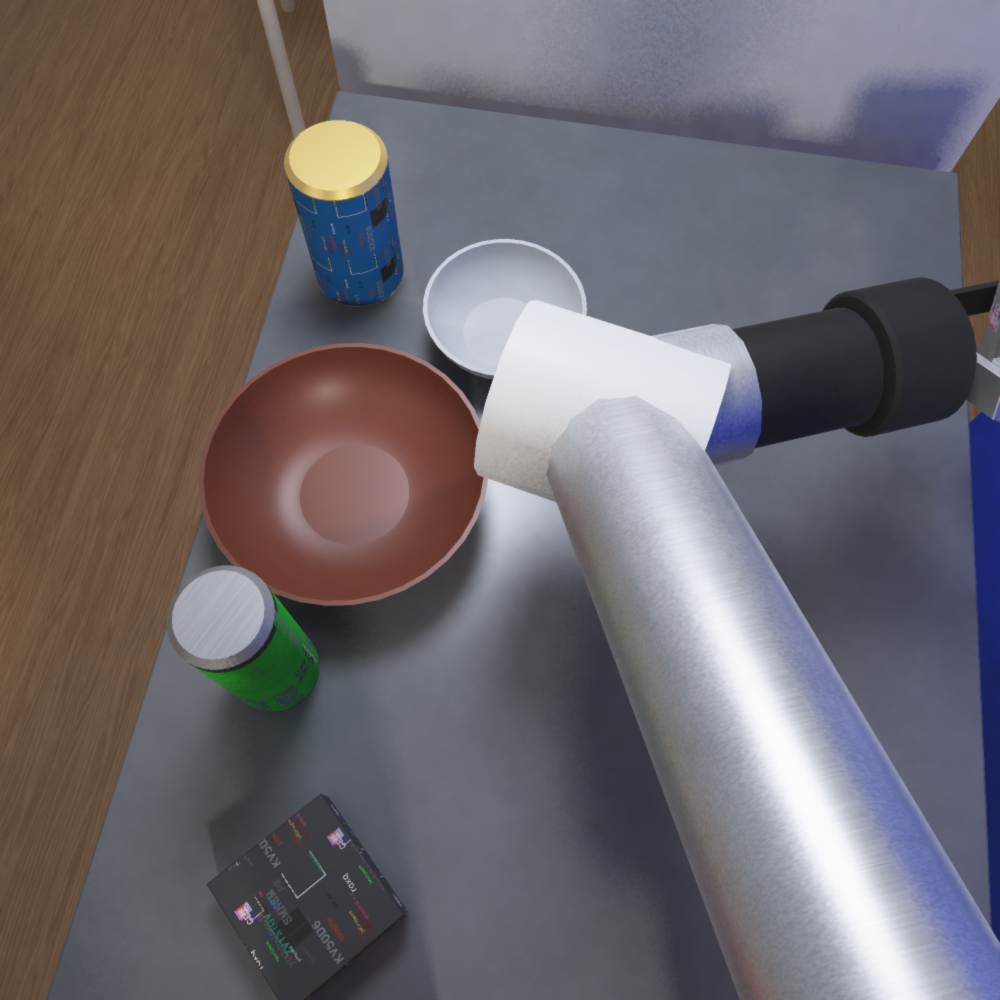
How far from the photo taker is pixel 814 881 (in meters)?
0.24

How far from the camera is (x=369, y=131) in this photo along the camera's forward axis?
57.1 cm

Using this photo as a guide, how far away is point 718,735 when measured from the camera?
0.28 metres

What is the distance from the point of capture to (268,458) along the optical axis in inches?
23.67

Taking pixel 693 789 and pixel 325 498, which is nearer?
pixel 693 789

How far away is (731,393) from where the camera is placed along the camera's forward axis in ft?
1.40

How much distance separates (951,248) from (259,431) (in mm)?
544

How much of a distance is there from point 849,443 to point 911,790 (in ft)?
0.77

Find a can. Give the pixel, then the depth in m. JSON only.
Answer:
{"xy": [243, 638], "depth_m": 0.430}

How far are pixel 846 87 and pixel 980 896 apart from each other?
590 mm

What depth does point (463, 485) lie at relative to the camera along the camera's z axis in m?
0.58

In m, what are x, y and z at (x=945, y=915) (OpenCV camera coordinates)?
(0.116, 0.108, 0.230)

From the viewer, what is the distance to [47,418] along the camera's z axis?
1569 mm

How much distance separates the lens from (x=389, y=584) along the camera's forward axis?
55.4cm

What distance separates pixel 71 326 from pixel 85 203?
0.29 metres

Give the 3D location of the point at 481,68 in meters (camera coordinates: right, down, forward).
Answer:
(-0.016, -0.364, 0.746)

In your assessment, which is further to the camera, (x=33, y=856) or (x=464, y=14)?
(x=33, y=856)

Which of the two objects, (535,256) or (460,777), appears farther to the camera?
(535,256)

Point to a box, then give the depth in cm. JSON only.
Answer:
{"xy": [307, 900], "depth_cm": 48.2}
